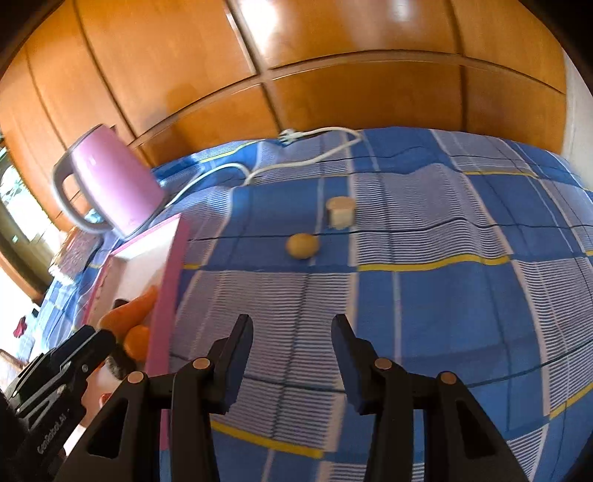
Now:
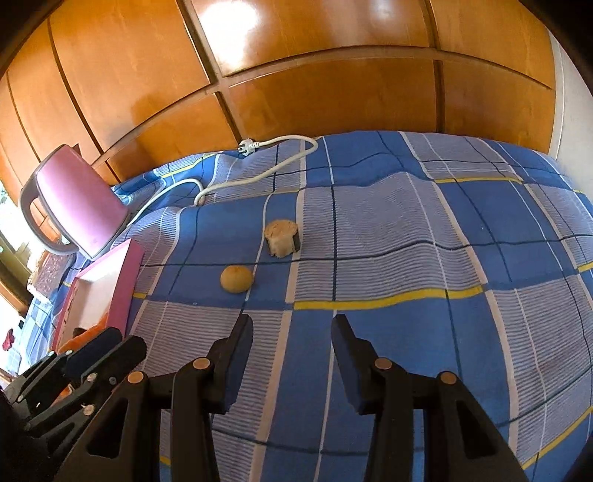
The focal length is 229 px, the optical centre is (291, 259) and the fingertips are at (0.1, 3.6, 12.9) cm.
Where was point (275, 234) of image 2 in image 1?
[337, 207]
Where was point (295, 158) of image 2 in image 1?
[343, 147]
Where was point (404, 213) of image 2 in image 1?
[442, 197]
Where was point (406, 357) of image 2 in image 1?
[455, 306]
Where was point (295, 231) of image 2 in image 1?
[354, 206]
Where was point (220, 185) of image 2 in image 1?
[269, 168]
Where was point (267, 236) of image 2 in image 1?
[329, 208]
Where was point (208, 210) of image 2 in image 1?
[260, 189]
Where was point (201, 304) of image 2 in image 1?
[264, 270]
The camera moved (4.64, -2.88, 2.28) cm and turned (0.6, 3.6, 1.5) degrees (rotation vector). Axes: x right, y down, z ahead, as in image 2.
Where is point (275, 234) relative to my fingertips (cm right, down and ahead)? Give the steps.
Match in image 1: (337, 207)
Lens distortion: small
With the camera's turn undone = (337, 207) rotated by (-0.6, -3.6, -1.5) degrees = (321, 209)
Parallax in x = 321 − 275 = 46 px
Pixels from centre = 321 − 291 = 30 px
Depth = (focal length × move right − pixels from centre × move ahead) ÷ parallax = (229 × 4.64 − 30 × 2.28) ÷ 46 = (1062.56 − 68.4) ÷ 46 = 994.16 ÷ 46 = 21.6 cm
Right of the camera = (x − centre x) × depth ÷ focal length = (275 − 291) × 21.6 ÷ 229 = -1.5 cm
Down from the camera = (y − centre y) × depth ÷ focal length = (234 − 259) × 21.6 ÷ 229 = -2.4 cm
Offset = (right, down, depth) − fingertips = (-1.5, -2.4, 21.6) − (0.1, 3.6, 12.9) = (-1.6, -6.0, 8.7) cm
Is that point where the fingertips would close? no
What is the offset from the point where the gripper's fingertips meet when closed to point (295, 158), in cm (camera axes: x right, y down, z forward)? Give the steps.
Match in image 1: (343, 147)
Lens distortion: too large to triangulate
Estimated depth ≈ 32.2 cm
Right of the camera ≈ 0.7 cm
Down from the camera ≈ -15.1 cm
Offset = (right, down, depth) − fingertips = (0.7, -15.1, 32.2) − (0.1, 3.6, 12.9) = (0.6, -18.7, 19.3) cm
Is that point where the fingertips would close? no
